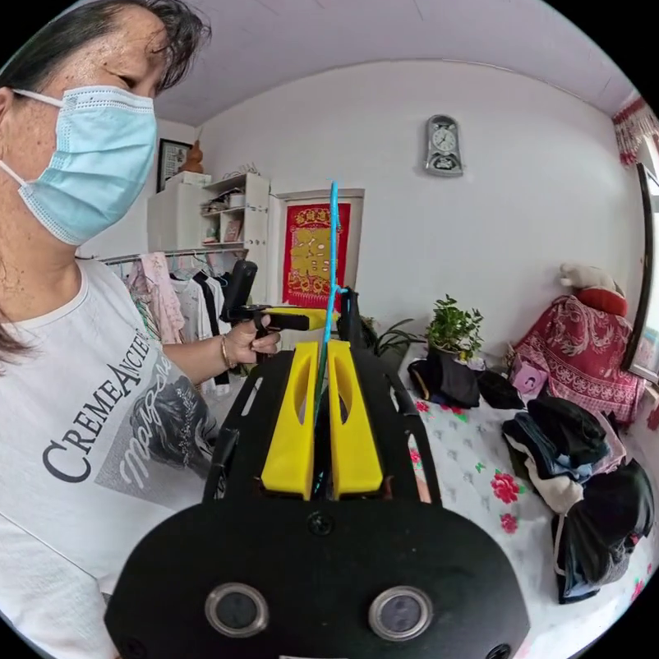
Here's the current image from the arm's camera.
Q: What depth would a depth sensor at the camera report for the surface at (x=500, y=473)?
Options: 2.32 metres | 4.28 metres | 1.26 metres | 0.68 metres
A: 0.68 metres
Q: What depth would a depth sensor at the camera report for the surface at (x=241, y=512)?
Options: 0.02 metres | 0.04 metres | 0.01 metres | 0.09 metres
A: 0.04 metres
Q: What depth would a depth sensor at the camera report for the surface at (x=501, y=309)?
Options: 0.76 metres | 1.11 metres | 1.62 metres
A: 1.62 metres
